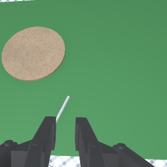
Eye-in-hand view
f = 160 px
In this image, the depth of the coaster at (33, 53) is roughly 0.233 meters.
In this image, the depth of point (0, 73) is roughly 0.224 meters.
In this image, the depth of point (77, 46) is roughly 0.243 meters.
